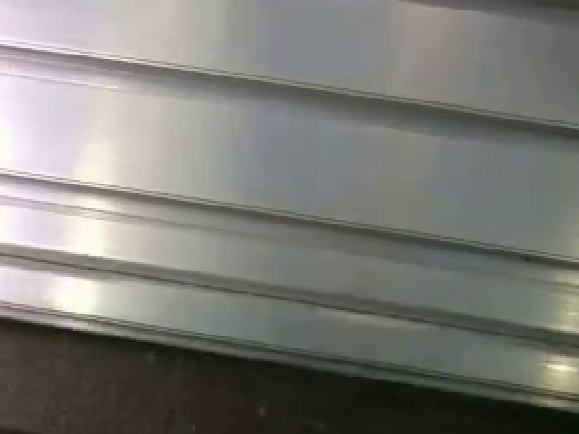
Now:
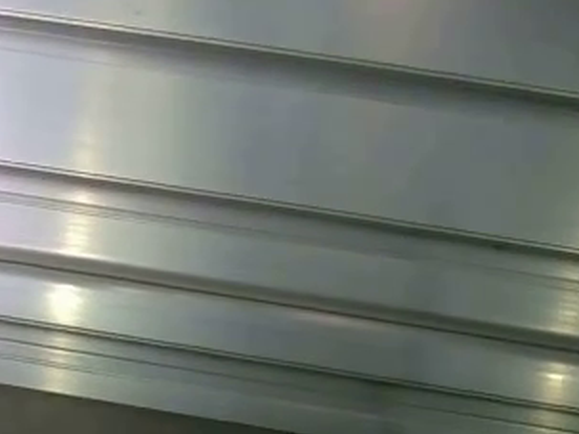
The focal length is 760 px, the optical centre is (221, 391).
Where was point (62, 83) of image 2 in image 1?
[148, 115]
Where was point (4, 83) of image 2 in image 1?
[98, 115]
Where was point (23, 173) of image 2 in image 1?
[114, 192]
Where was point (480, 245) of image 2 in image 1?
[506, 256]
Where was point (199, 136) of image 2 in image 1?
[266, 162]
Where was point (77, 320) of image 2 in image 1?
[157, 318]
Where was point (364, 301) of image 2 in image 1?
[405, 303]
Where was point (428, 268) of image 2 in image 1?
[461, 276]
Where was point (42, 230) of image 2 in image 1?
[130, 241]
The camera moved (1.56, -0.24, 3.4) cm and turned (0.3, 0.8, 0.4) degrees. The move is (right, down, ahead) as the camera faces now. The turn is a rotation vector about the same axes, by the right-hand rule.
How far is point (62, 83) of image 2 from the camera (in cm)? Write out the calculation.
Same point in image 1: (148, 115)
Lens distortion: small
Corrected for the turn = (148, 115) rotated by (-0.3, -0.8, -0.4) degrees = (136, 120)
Disparity in x = 136 − 62 = 74 px
Pixels from centre = 136 − 221 = -85 px
Depth = (focal length × move right − pixels from centre × move ahead) ÷ disparity = (760 × 1.56 − (-85) × 3.4) ÷ 74 = (1185.6 − (-289)) ÷ 74 = 1474.6 ÷ 74 = 19.9 cm
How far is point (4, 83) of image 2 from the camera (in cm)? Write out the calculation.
Same point in image 1: (98, 115)
Lens distortion: small
Corrected for the turn = (98, 115) rotated by (-0.3, -0.8, -0.4) degrees = (85, 120)
Disparity in x = 85 − 4 = 81 px
Pixels from centre = 85 − 221 = -136 px
Depth = (focal length × move right − pixels from centre × move ahead) ÷ disparity = (760 × 1.56 − (-136) × 3.4) ÷ 81 = (1185.6 − (-462.4)) ÷ 81 = 1648 ÷ 81 = 20.3 cm
